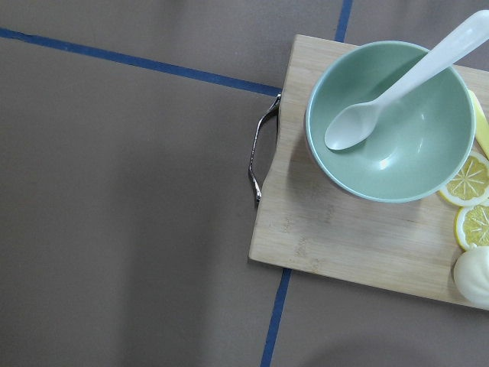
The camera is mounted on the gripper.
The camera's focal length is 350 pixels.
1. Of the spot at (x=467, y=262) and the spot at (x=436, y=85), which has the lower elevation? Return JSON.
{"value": "spot at (x=467, y=262)"}
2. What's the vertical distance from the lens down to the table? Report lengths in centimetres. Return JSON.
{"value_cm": 37.5}
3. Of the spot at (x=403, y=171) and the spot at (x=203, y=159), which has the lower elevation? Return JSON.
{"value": "spot at (x=203, y=159)"}
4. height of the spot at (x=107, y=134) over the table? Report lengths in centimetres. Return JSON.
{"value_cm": 0.0}
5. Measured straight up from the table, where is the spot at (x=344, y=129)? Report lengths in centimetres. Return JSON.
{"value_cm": 4.3}
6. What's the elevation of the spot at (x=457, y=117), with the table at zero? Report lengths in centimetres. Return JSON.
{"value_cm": 7.2}
